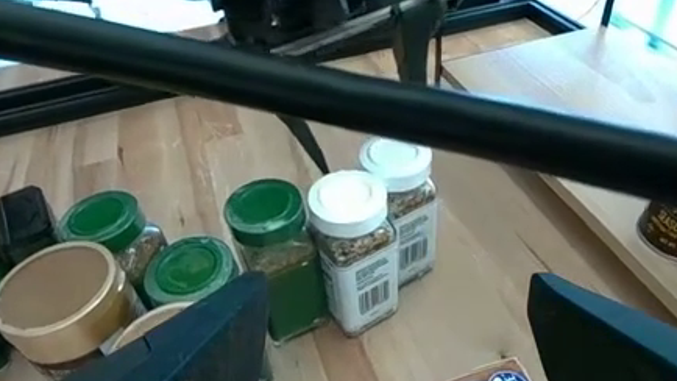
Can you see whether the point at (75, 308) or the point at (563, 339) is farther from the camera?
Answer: The point at (75, 308)
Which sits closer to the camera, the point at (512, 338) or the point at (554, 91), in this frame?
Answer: The point at (512, 338)
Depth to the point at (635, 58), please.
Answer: About 487 mm
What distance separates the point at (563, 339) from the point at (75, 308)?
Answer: About 245 mm
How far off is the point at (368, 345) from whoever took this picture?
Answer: About 327 mm
